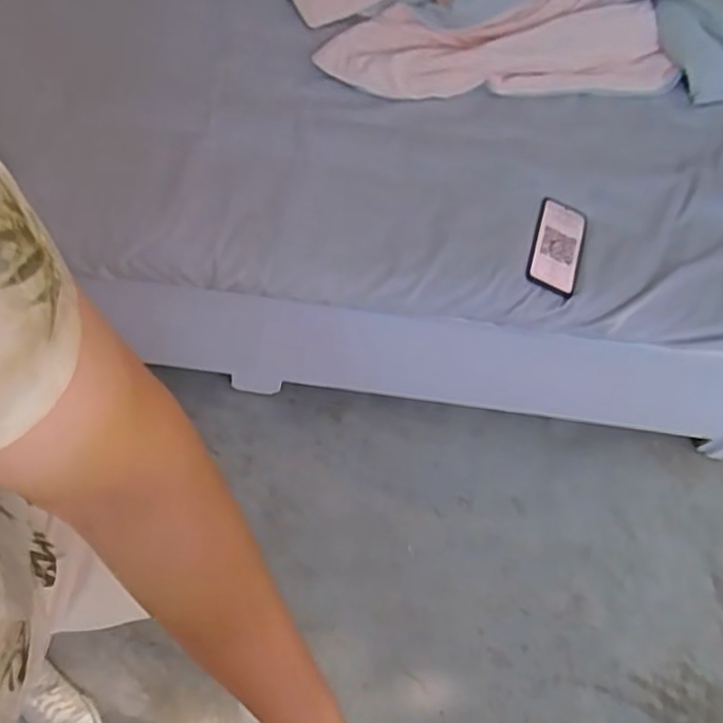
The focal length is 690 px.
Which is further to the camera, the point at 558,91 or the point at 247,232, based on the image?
the point at 558,91

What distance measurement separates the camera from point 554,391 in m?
1.302

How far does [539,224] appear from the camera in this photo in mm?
1132

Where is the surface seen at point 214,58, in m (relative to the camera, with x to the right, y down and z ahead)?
(-0.234, -0.456, 1.167)

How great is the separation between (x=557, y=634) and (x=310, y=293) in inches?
33.64

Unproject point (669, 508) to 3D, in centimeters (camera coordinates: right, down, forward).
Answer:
(66.7, 33.2, 150.9)

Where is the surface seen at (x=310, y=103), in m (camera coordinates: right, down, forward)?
(-0.086, -0.395, 1.188)

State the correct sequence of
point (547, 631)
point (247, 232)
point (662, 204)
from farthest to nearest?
point (547, 631), point (662, 204), point (247, 232)

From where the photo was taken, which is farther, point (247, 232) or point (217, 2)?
point (217, 2)

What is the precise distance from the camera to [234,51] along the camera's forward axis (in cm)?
119.3

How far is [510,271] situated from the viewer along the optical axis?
3.519ft

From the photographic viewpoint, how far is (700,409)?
1340 millimetres

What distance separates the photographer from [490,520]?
4.581 feet

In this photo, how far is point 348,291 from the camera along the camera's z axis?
1054 millimetres

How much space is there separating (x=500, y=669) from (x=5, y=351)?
4.213ft

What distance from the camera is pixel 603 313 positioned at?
1.092 m

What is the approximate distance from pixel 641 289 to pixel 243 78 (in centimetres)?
69.1

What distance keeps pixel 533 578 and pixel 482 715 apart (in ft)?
0.960

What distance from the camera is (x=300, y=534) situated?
1340 millimetres

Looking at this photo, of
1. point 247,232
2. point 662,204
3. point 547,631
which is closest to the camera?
point 247,232

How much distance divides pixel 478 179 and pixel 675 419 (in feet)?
2.127

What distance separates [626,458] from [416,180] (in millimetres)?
808
